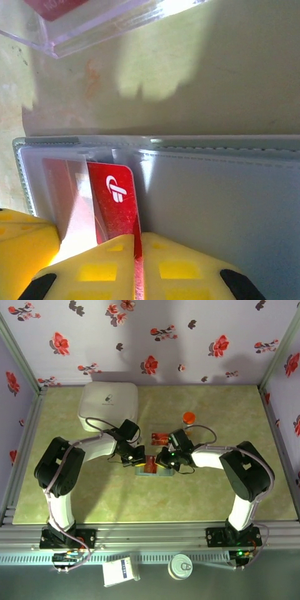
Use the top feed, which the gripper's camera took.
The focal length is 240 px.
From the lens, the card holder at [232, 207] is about 6.9 cm away.
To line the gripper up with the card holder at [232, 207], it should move 2.6 cm right and 2.8 cm up.
